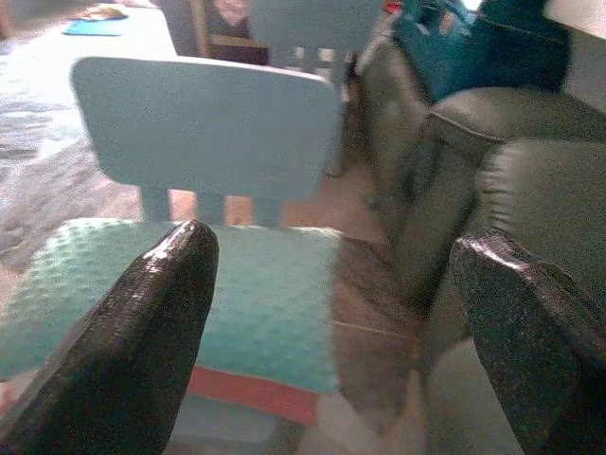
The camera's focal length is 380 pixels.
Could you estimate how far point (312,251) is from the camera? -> Depth: 555 millimetres.
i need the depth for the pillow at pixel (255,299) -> That's 468 millimetres.
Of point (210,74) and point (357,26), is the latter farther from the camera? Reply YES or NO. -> YES
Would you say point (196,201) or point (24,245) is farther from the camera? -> Point (24,245) lies farther out.
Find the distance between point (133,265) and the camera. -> Its depth is about 73 millimetres.
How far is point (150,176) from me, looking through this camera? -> I'd say 605 millimetres.
